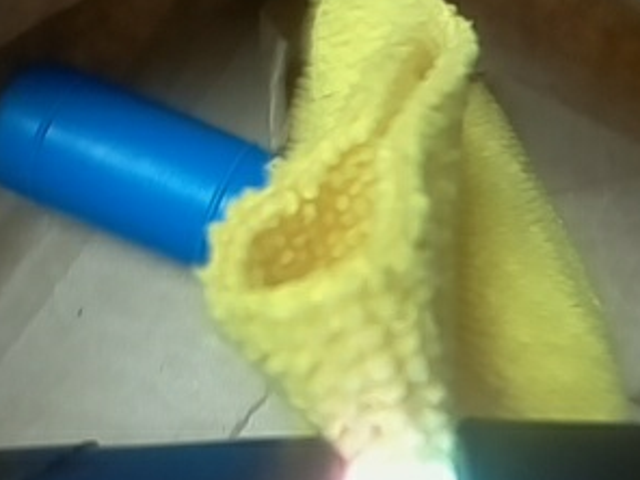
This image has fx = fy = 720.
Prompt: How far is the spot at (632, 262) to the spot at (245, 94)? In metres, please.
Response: 0.101 metres

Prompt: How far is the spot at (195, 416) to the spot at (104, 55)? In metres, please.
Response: 0.089 metres

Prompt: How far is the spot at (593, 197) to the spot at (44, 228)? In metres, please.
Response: 0.137 metres

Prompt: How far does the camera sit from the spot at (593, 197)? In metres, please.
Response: 0.165 metres

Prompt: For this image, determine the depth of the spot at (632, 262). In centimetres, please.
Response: 16.1 centimetres

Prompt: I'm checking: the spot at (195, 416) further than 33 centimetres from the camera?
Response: No

